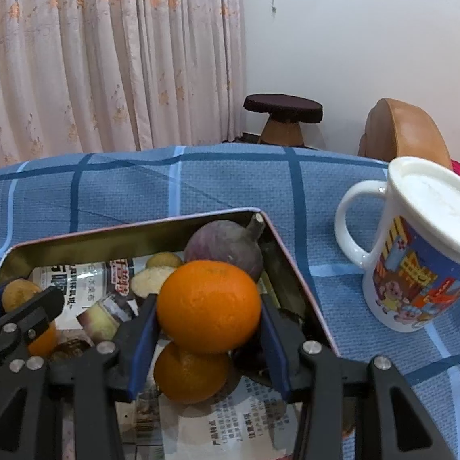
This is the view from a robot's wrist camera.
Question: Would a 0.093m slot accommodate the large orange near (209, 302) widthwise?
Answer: yes

